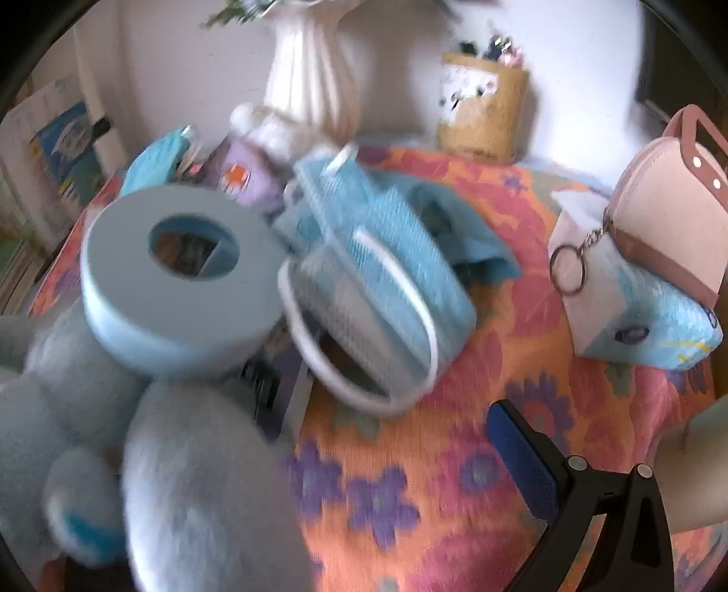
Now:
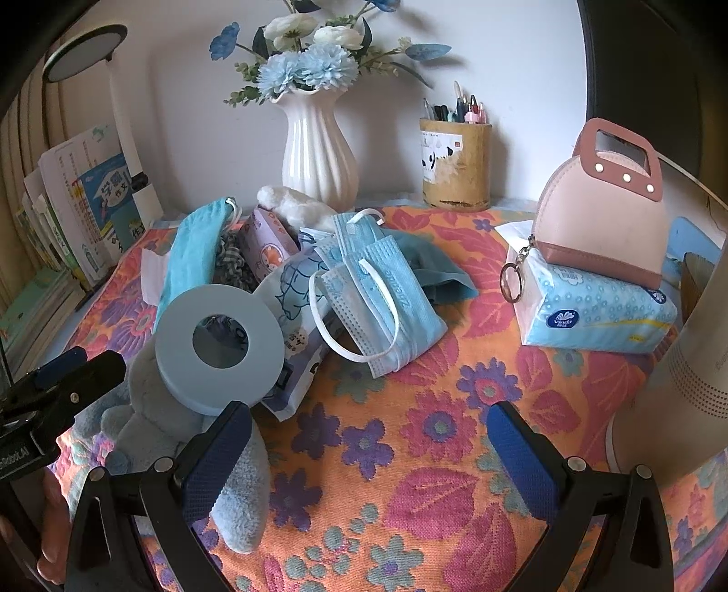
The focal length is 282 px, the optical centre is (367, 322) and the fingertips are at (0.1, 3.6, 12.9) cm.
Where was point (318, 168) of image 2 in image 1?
[312, 91]
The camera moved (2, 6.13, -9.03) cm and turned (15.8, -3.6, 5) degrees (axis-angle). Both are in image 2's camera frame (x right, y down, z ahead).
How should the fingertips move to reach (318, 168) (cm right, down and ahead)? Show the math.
Same point in image 1: (312, 91)
Lens distortion: too large to triangulate
Depth by eye ≈ 27.1 cm
Right of the camera ≈ -5.3 cm
Down from the camera ≈ -16.8 cm
From the fingertips = (right, down, depth) − fingertips = (-5.3, -16.8, 27.1) − (0.1, 3.6, 12.9) = (-5.4, -20.4, 14.2) cm
If I closed now, would that point be between the fingertips? no
